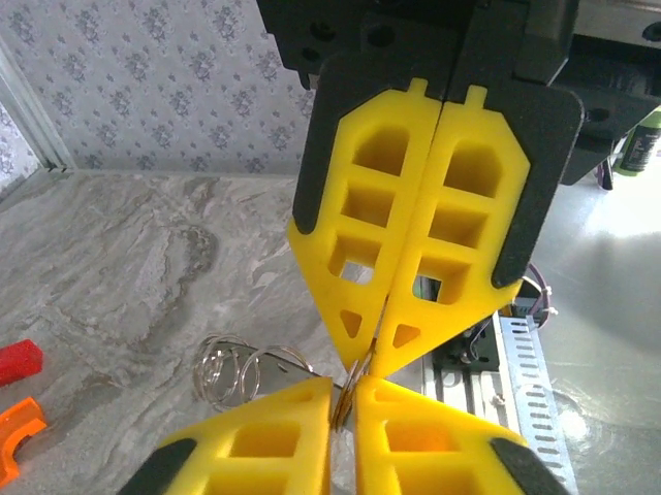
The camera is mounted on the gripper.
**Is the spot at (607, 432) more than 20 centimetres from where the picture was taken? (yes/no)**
yes

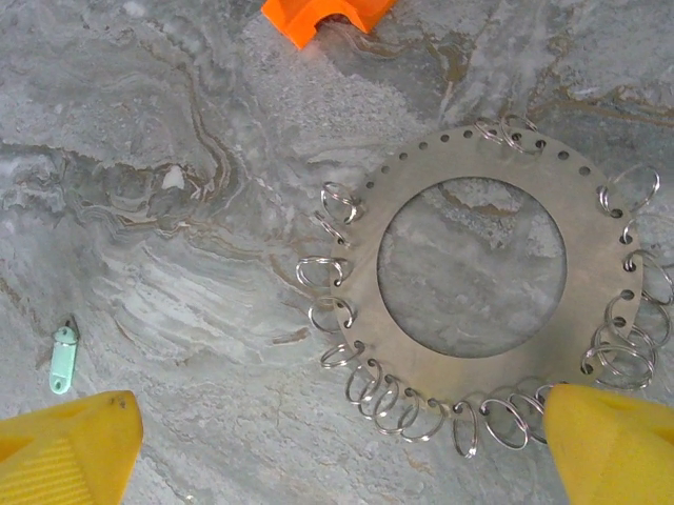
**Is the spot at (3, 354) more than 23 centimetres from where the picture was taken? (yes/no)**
yes

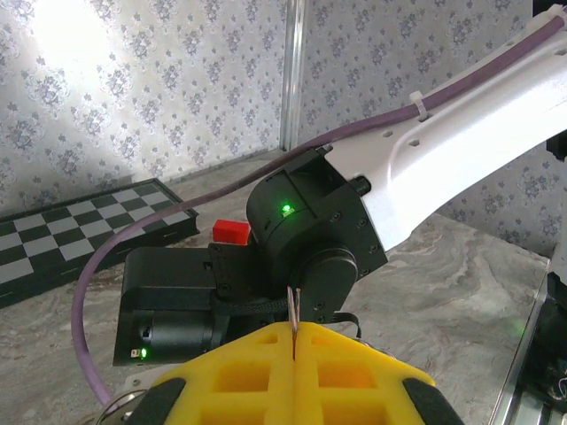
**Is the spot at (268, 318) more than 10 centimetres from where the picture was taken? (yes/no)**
yes

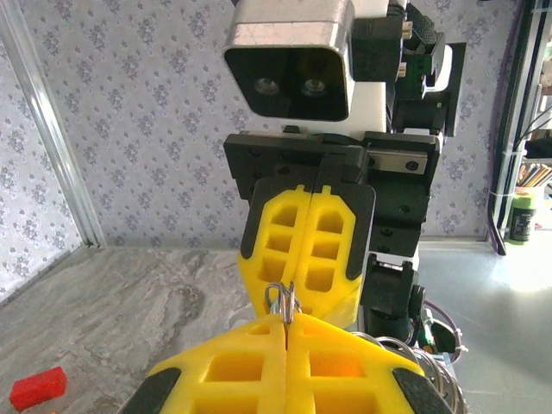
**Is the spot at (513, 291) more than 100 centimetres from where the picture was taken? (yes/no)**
no

